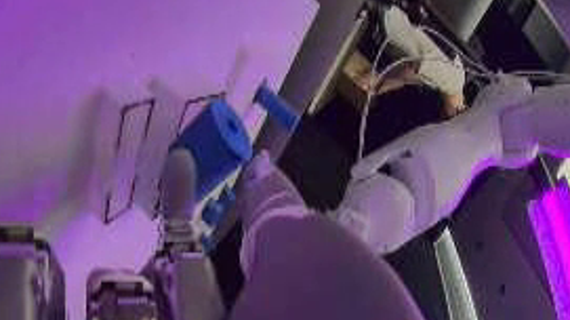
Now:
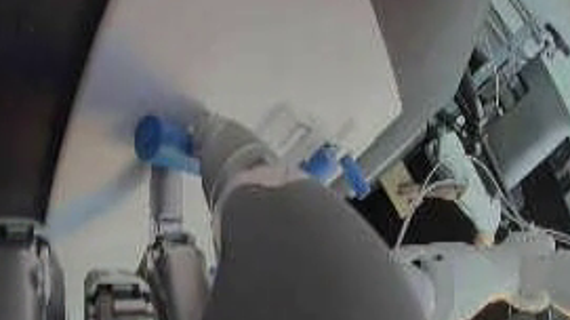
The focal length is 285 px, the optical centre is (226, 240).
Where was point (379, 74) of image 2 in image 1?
out of view
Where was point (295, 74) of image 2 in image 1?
[82, 51]
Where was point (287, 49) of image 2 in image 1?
[34, 34]
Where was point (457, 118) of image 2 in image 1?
out of view
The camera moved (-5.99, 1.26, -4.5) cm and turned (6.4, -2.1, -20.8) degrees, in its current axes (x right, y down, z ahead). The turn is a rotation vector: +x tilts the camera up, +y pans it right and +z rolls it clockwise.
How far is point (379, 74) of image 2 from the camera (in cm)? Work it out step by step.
Match in image 1: out of view, so can't triangulate
Estimated depth ≈ 18.7 cm
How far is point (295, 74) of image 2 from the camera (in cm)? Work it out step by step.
Match in image 1: (82, 51)
Lens distortion: too large to triangulate
Estimated depth ≈ 13.2 cm
